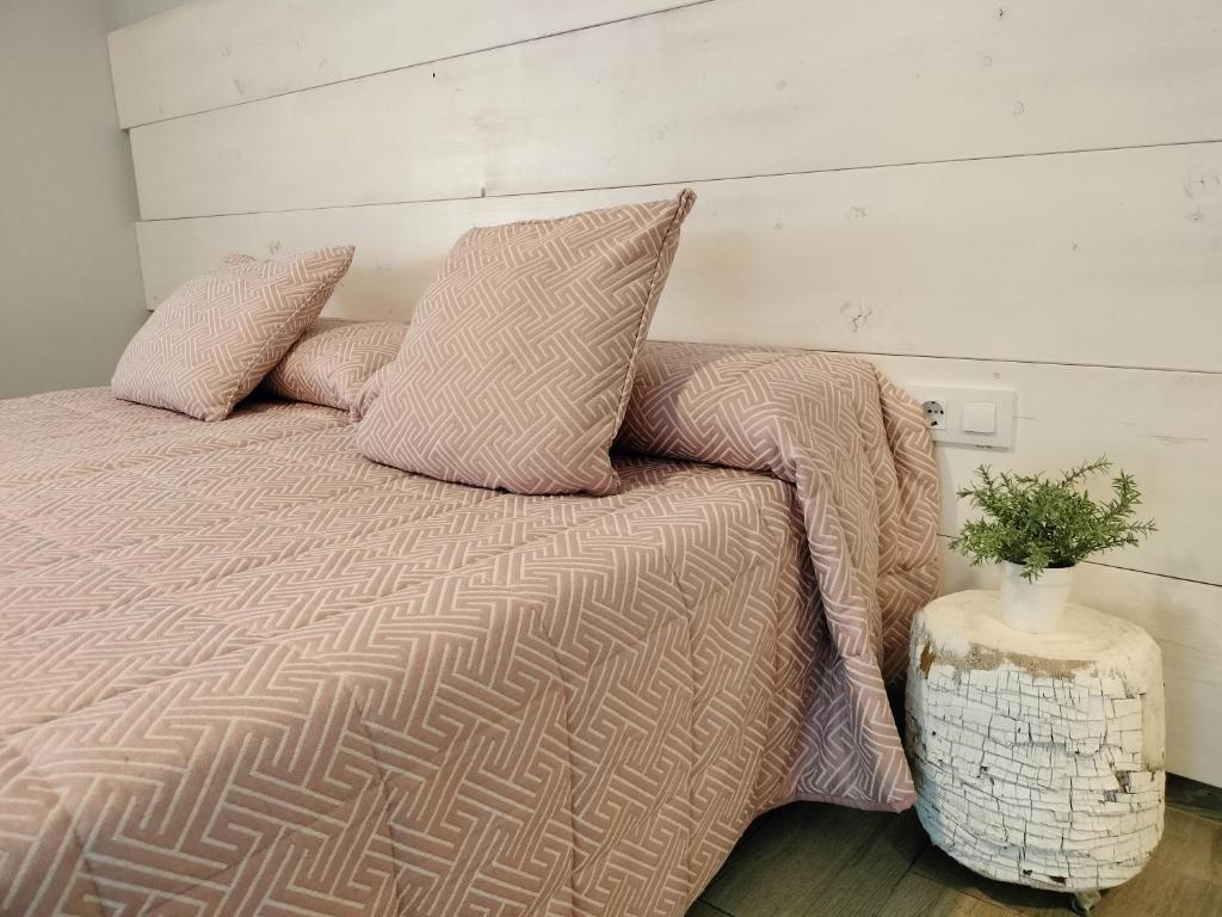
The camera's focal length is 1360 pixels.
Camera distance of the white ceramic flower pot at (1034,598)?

It's about 160.8 cm away.

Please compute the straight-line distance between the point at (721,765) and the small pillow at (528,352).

It's about 57.7 cm.

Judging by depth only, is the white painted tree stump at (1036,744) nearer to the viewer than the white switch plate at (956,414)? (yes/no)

Yes

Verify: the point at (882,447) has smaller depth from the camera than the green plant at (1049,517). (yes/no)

No

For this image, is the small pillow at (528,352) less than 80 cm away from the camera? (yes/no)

No

